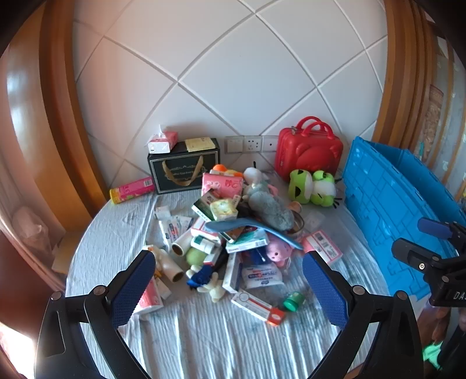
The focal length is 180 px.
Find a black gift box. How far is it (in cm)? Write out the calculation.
Location: (183, 168)
Edges: (181, 141), (189, 190)
Apparent size = √((189 − 181)² + (190 − 141)²) = 50 px
True size ≈ 20.3 cm
Depth = focal length × true size / apparent size = 180 × 20.3 / 50 = 73.1 cm
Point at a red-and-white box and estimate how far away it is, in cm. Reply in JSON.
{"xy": [258, 307], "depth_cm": 38.6}
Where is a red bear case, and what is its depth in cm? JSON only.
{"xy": [308, 149], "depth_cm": 66.2}
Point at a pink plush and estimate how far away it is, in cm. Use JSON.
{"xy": [279, 250], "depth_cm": 44.1}
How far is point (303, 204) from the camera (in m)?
0.691
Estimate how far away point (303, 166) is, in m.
0.702
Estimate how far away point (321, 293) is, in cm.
8.2
